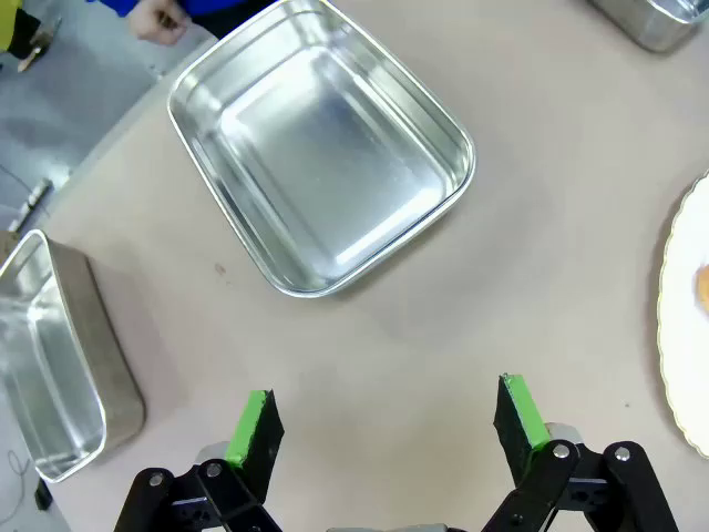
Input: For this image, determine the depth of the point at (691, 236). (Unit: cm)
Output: 19.6 cm
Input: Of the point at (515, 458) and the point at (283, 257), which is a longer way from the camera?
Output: the point at (283, 257)
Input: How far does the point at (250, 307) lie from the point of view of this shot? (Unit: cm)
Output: 25.9 cm
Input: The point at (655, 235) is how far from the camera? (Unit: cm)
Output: 21.2 cm
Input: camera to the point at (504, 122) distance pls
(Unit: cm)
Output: 24.3 cm
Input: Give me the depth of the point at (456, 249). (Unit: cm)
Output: 23.8 cm
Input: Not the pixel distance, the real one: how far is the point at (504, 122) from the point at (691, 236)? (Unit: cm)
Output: 15.0 cm
